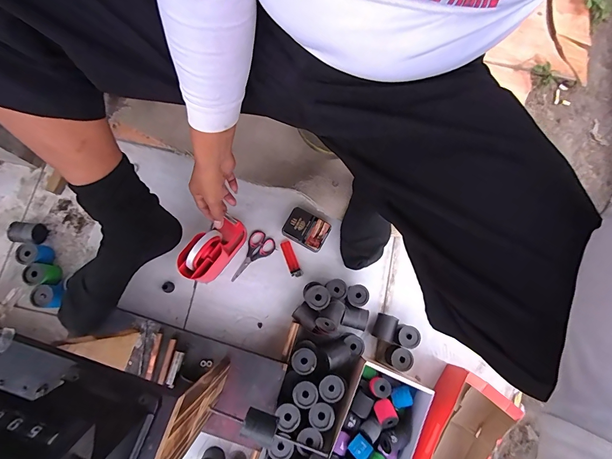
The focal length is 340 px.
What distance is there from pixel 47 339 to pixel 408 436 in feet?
2.380

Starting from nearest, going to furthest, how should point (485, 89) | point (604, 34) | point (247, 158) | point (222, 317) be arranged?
1. point (485, 89)
2. point (222, 317)
3. point (247, 158)
4. point (604, 34)

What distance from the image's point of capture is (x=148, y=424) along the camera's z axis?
29.7cm

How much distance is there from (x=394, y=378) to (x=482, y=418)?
194 millimetres

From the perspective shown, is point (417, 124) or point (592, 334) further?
point (417, 124)

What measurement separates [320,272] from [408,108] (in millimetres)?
409

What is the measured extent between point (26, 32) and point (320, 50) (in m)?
0.322

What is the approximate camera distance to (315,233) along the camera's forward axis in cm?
71.3

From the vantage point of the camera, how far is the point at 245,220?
29.18 inches

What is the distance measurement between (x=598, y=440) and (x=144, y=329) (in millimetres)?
640

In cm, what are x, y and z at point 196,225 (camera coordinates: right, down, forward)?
(-24.5, -0.8, 75.5)

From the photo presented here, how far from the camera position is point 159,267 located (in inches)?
27.38

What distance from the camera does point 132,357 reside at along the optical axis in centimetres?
61.4

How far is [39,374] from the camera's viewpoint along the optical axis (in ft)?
1.025

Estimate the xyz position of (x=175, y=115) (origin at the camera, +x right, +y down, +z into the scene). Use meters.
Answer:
(-0.308, -0.269, 0.793)

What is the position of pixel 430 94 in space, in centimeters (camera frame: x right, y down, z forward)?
(14.6, -15.8, 39.2)

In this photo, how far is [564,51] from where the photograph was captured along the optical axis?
0.851 metres

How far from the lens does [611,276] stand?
0.231 m

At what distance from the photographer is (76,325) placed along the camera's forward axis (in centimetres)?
60.2

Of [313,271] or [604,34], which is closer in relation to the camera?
[313,271]

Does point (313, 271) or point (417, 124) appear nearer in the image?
point (417, 124)

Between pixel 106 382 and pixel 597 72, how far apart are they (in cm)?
125.9

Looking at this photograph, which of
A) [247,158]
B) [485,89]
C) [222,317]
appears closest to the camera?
[485,89]
